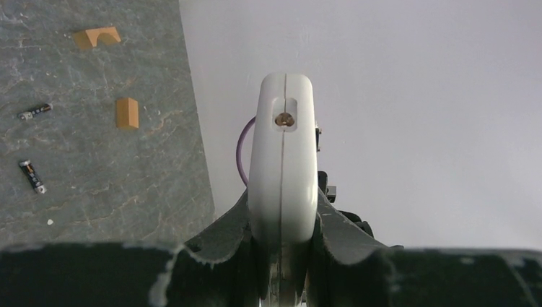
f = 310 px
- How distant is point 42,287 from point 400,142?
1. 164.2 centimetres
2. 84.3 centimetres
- 2.
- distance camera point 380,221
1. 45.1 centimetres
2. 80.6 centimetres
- 2.
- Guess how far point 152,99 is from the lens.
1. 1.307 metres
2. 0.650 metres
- 2.
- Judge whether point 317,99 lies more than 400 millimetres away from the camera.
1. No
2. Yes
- 2.
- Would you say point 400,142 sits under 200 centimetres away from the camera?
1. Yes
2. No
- 1.
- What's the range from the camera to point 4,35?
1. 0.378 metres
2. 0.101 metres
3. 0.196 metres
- 1.
